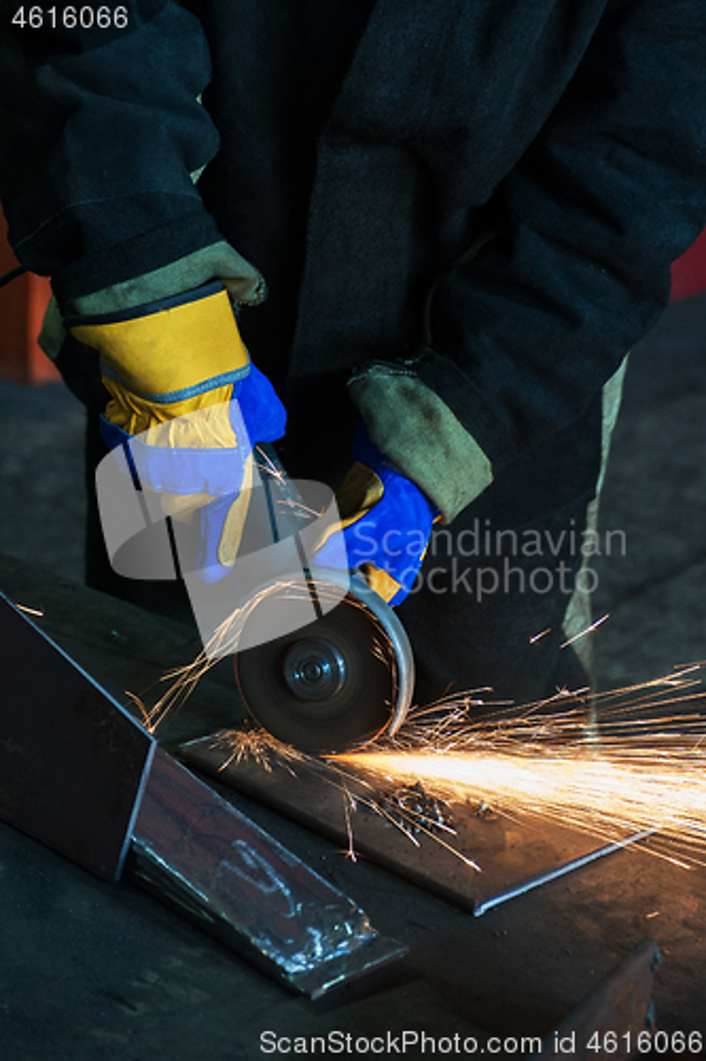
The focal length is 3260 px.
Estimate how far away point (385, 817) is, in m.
2.145
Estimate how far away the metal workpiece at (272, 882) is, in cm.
206.5
